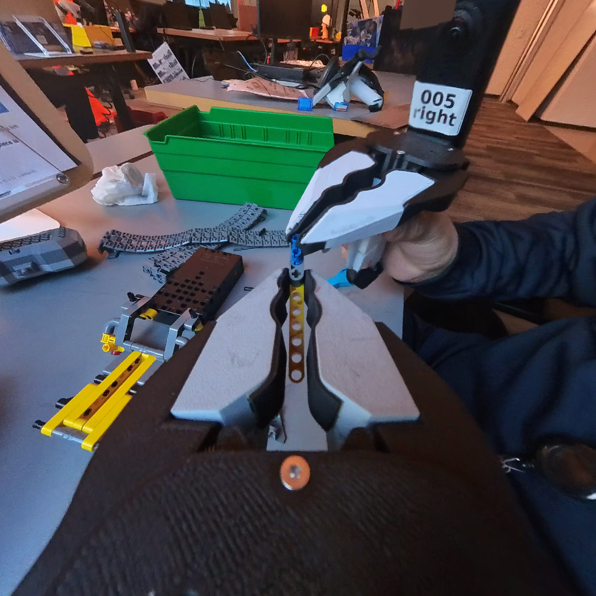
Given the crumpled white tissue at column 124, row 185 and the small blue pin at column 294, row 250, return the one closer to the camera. The small blue pin
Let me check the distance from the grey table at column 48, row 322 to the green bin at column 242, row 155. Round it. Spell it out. Twelve inches
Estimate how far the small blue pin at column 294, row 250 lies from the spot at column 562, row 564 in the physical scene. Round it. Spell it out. Nine inches
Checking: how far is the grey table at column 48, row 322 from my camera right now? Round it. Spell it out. Ten inches
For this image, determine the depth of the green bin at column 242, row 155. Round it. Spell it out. Fifteen inches
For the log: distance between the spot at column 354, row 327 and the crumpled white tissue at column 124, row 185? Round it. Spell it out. Nineteen inches
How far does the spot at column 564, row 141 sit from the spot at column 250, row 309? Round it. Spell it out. Two hundred twenty-seven inches
